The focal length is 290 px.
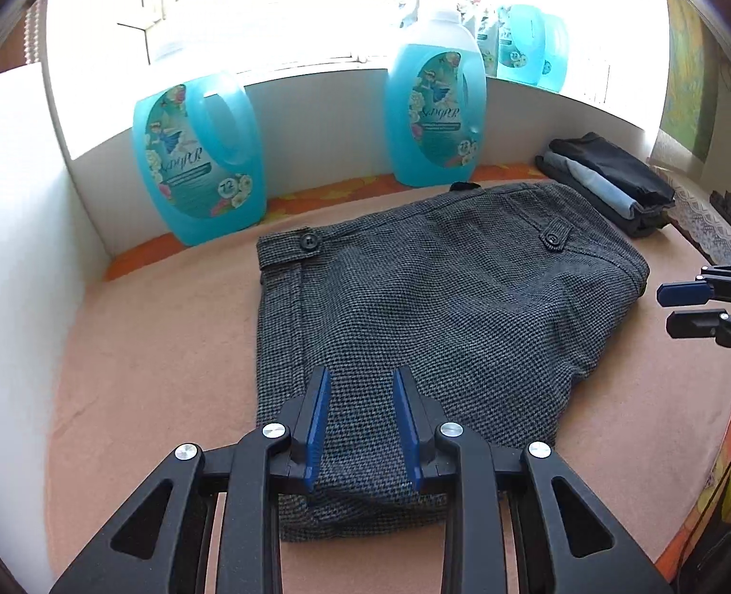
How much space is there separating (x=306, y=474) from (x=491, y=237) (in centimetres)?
28.1

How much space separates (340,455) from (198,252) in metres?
0.306

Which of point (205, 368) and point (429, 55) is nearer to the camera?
point (205, 368)

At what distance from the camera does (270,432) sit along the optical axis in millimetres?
75

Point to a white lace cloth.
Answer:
(701,220)

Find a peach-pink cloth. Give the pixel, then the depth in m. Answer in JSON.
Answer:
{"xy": [142, 363], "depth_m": 0.212}

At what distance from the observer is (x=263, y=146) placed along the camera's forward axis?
0.364 metres

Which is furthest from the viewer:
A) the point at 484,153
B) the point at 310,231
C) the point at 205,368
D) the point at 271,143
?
the point at 484,153

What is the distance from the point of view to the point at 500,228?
0.946 feet

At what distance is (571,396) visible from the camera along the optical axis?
17.3 centimetres

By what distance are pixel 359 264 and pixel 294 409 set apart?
0.580ft

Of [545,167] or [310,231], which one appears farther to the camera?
[545,167]

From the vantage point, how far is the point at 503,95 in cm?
39.9

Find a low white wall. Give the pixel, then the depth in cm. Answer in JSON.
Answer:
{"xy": [317, 101], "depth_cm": 34.4}

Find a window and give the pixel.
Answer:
(270,24)

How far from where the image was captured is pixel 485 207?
29.7cm

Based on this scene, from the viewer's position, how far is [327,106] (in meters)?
0.354

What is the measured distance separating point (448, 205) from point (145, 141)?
36.3 centimetres

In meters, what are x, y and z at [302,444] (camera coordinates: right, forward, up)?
(-0.017, 0.073, -0.041)

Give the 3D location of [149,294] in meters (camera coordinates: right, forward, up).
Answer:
(-0.256, 0.280, 0.003)

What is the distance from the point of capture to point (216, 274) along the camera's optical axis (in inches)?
11.53
